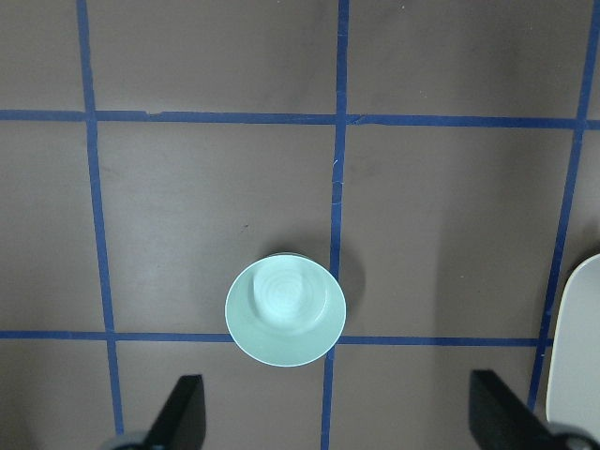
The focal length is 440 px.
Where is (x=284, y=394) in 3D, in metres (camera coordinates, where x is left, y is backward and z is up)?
(0.020, -0.501, -0.194)

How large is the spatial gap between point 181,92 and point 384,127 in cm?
19.9

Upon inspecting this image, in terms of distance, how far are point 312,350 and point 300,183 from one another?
171 mm

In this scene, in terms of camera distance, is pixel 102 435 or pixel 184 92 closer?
pixel 184 92

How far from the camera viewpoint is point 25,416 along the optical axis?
509 mm

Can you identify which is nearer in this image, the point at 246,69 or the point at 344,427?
the point at 246,69

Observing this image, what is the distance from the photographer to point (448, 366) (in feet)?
1.615

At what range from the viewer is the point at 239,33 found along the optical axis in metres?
0.405

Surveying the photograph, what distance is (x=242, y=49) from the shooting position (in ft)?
1.341

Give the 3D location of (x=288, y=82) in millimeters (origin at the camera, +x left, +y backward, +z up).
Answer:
(13, -416, 136)

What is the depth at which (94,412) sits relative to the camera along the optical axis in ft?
1.664

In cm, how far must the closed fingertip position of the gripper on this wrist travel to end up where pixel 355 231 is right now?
30.0

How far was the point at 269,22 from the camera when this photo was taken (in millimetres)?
403

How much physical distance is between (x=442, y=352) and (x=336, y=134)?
0.270 m

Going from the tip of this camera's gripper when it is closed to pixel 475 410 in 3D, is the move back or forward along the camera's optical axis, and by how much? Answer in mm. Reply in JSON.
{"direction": "back", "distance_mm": 20}

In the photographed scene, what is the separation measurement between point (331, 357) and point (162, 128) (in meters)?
0.302

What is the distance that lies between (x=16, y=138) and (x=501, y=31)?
47.8 centimetres

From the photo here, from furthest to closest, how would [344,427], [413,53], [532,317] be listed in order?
[344,427], [532,317], [413,53]

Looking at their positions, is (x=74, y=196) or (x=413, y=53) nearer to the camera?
(x=413, y=53)

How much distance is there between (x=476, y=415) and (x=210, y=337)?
0.383 metres

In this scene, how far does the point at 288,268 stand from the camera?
0.461 metres

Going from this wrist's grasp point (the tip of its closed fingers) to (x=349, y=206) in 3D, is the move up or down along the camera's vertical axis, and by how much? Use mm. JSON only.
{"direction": "up", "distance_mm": 76}

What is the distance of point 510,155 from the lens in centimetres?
43.4

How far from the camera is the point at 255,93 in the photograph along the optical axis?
16.48 inches

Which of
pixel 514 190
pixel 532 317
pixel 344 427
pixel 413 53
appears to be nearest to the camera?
pixel 413 53

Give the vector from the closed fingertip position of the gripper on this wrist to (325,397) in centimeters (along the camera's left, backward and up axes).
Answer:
(-1.6, -34.1, -14.0)

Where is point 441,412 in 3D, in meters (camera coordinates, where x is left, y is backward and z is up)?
(-0.162, -0.507, -0.218)
